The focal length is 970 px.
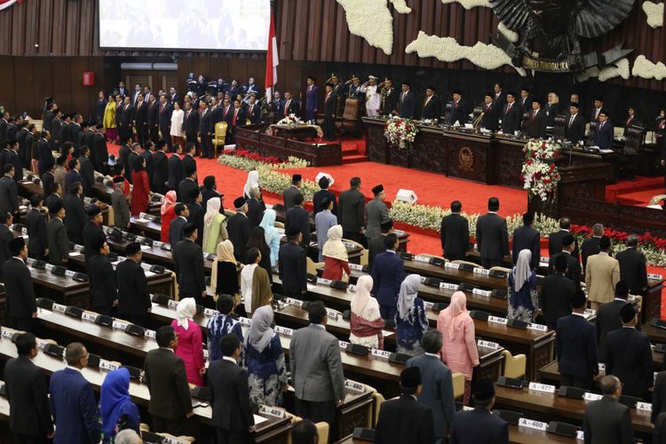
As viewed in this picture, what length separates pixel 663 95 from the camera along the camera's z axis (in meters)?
17.0

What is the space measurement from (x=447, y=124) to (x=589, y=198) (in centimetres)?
455

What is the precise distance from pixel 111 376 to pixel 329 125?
14997mm

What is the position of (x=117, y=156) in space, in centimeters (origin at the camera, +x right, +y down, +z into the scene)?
(-474, -144, 2139)

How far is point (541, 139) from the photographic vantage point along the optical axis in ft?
47.6

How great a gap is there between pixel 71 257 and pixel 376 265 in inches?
162

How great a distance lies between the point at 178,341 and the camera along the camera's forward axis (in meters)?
7.44

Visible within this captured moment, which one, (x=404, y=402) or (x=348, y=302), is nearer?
(x=404, y=402)

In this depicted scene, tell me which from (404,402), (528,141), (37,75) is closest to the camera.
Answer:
(404,402)

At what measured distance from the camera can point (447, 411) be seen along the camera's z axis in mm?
6496

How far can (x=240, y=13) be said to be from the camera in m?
23.8

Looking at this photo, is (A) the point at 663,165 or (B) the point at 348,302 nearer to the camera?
(B) the point at 348,302

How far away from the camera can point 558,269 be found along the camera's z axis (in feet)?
28.8

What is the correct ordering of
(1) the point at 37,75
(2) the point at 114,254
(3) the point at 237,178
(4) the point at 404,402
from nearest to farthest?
(4) the point at 404,402 → (2) the point at 114,254 → (3) the point at 237,178 → (1) the point at 37,75

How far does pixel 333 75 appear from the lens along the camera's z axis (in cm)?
2278

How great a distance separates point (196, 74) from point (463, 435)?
21.7m

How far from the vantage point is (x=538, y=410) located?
22.5 ft

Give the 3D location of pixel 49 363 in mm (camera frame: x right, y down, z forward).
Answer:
(-2267, 1132, 7762)

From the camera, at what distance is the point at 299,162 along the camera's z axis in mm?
18750

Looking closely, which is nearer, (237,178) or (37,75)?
(237,178)

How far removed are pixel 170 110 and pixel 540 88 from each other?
840cm

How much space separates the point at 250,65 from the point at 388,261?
56.8 feet

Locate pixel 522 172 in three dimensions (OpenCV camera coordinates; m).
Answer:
(2.85, -0.74, 14.61)
